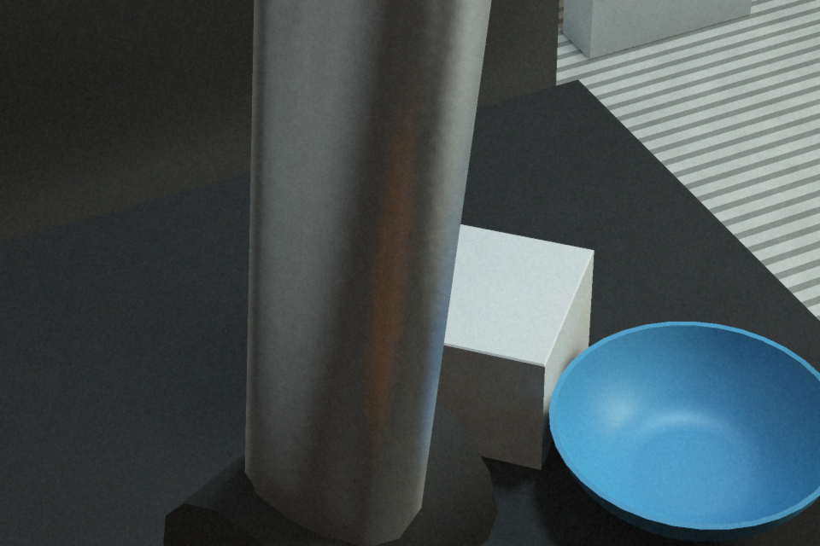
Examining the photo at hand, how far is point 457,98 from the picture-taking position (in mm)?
470

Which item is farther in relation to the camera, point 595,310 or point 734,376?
point 595,310

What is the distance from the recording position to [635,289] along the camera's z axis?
939 millimetres

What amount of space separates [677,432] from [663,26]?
1593 millimetres

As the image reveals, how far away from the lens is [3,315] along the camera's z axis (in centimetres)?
93.5

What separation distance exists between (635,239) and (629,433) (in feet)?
0.533

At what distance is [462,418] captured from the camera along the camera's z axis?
2.722 ft

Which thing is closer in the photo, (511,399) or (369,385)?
(369,385)

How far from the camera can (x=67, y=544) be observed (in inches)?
31.68

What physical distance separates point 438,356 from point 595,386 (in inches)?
11.85

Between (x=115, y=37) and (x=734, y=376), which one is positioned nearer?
(x=734, y=376)

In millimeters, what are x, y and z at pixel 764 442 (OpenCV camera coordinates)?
(174, 83, 836)

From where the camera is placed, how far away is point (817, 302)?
1.943 m

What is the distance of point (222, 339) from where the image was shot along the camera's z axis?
915mm

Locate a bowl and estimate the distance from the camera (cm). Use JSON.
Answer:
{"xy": [691, 429], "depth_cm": 84.8}

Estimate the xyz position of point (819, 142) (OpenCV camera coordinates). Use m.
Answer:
(0.526, -0.167, 2.185)

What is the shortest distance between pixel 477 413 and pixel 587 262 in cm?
9.5

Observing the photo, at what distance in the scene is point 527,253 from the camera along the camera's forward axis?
0.853m
